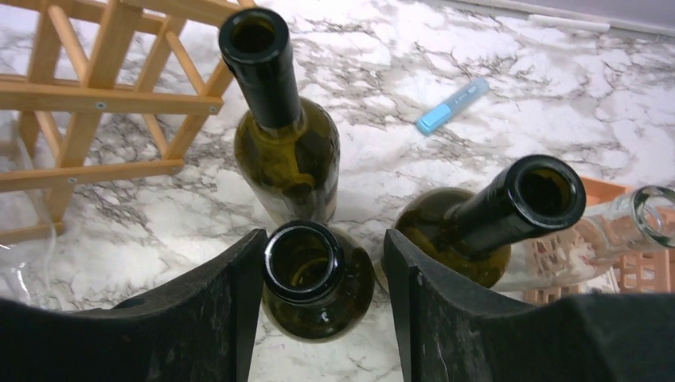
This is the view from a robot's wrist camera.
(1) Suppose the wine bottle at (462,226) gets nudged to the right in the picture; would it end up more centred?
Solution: no
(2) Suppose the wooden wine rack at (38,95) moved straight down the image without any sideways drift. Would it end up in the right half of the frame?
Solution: no
